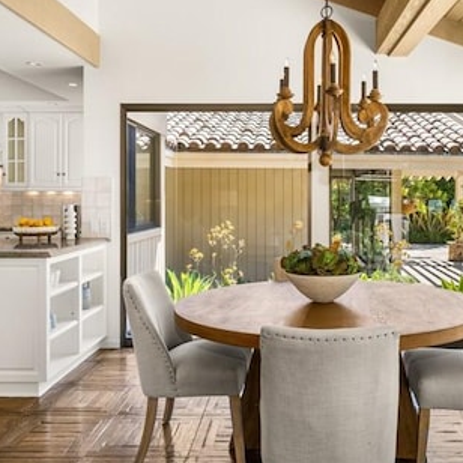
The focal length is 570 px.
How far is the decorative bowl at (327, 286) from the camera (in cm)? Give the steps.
Edges: (286, 276), (360, 277)
Actual size ≈ 34.9 cm
Size in the image = sqrt((360 - 286)^2 + (277 - 276)^2) = 74 px
Depth = focal length * actual size / size in the image = 570 * 34.9 / 74 = 268.8 cm
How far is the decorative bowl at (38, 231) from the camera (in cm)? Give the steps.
Edges: (12, 231), (59, 231)
Actual size ≈ 33.3 cm
Size in the image = 59 - 12 = 47 px
Depth = focal length * actual size / size in the image = 570 * 33.3 / 47 = 403.9 cm
